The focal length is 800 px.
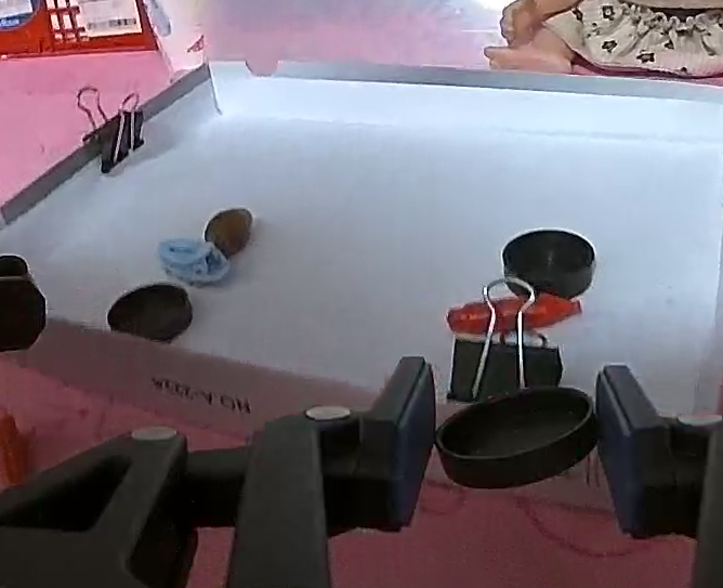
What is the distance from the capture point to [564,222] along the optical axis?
12.78 inches

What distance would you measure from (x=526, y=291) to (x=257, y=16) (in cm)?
32.7

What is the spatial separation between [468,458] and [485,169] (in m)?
0.25

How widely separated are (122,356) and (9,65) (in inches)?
20.13

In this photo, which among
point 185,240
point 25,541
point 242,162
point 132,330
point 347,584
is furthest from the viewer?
point 242,162

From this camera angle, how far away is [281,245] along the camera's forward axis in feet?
1.13

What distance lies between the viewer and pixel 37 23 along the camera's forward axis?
652 mm

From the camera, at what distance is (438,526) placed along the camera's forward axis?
0.22 metres

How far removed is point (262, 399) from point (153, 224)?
0.16 metres

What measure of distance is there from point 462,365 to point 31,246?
21.4 centimetres

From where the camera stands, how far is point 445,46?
0.49 meters

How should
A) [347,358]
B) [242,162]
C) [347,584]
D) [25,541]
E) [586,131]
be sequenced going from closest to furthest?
[25,541] < [347,584] < [347,358] < [586,131] < [242,162]

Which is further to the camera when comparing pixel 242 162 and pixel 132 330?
pixel 242 162

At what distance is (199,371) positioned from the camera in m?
0.24

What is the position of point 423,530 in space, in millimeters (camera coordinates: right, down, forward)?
(16, 66, 220)

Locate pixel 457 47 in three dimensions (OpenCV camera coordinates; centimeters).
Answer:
(5.8, -15.5, 48.9)

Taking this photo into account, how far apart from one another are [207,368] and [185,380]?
0.52 inches

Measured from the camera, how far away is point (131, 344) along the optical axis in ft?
0.83

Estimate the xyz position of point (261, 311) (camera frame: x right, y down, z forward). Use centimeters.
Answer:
(-3.9, 0.7, 30.9)

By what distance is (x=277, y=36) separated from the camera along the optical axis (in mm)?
522

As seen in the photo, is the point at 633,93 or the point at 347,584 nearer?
the point at 347,584

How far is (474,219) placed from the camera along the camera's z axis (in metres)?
0.34
